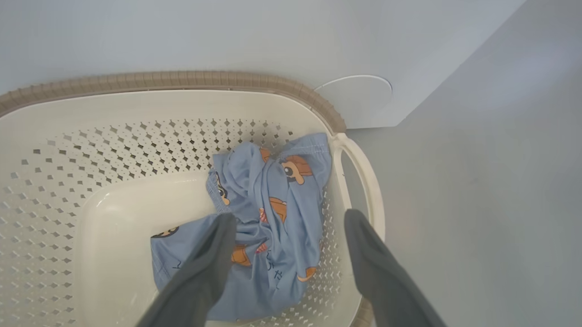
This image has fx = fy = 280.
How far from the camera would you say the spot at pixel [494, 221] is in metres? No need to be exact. 0.37
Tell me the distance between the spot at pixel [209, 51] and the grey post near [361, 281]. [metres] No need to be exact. not in this picture
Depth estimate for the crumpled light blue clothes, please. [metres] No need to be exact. 0.22
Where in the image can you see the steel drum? steel drum not found
